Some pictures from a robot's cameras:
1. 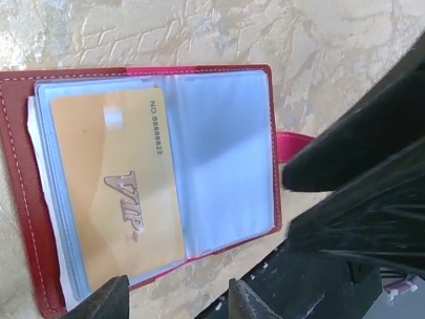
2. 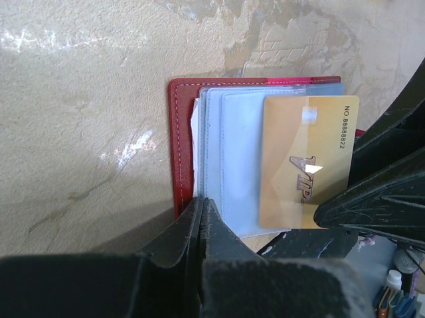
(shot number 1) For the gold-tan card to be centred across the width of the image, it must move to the right.
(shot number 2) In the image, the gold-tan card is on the right.
